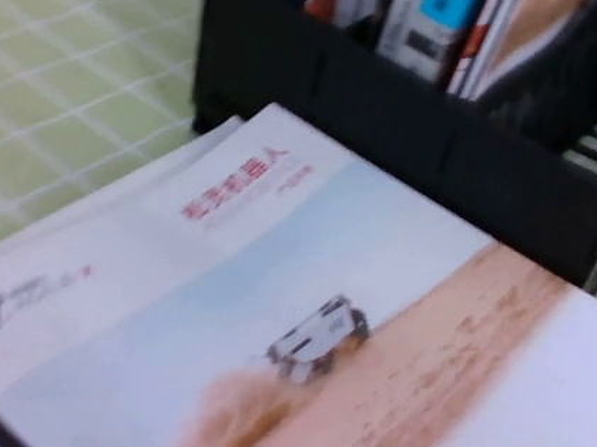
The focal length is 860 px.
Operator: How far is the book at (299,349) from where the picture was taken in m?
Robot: 0.338 meters
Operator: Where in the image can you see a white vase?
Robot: not in frame
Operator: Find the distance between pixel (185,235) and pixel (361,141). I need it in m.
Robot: 0.106 meters
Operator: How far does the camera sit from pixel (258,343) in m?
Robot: 0.338 meters
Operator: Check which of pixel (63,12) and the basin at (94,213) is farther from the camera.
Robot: not visible
